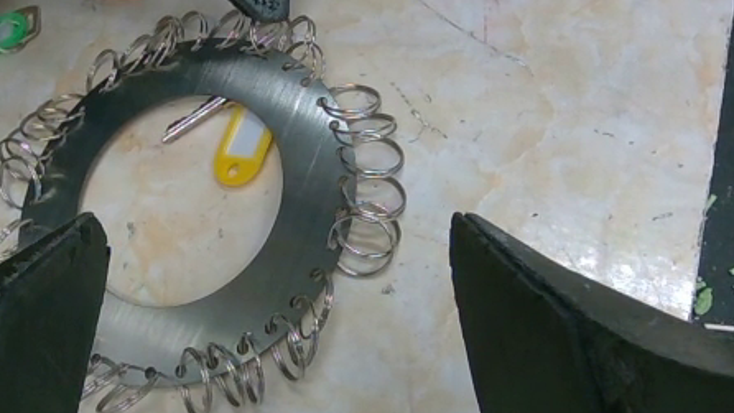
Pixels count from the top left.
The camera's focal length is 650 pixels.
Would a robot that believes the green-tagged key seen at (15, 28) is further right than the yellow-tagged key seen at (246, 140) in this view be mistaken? yes
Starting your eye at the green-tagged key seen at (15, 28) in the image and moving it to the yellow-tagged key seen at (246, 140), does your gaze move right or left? right
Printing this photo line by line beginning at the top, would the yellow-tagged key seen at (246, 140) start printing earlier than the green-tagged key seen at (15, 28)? no
